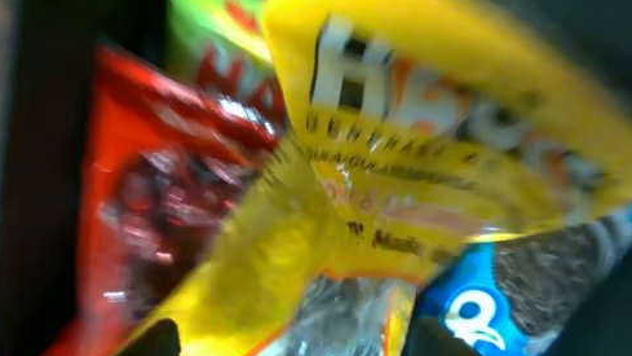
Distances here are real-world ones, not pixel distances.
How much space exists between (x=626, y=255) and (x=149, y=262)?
0.152m

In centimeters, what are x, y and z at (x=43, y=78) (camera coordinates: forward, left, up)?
(11.0, 7.4, 2.7)

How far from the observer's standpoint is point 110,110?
0.133m

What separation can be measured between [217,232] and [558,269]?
107 mm

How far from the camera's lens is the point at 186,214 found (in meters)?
0.133

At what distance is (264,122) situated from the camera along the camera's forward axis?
5.70 inches

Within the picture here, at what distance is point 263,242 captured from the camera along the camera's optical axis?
0.390ft

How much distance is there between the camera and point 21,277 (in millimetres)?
125

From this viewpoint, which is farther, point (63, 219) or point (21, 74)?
point (63, 219)

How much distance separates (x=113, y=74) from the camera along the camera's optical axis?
0.135m

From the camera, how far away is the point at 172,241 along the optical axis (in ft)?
0.430

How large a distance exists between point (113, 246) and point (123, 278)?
11 millimetres

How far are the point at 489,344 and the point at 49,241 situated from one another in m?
0.153

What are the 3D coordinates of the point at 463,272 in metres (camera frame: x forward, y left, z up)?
(0.143, -0.049, -0.032)

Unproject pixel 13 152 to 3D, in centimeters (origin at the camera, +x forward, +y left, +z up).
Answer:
(10.8, 8.1, 0.7)

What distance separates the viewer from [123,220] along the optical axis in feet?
0.428

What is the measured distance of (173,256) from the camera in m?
0.130

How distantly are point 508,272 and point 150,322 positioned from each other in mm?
113

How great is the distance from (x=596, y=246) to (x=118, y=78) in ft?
0.525

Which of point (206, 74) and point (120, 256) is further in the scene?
point (206, 74)

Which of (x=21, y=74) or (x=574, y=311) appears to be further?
(x=574, y=311)
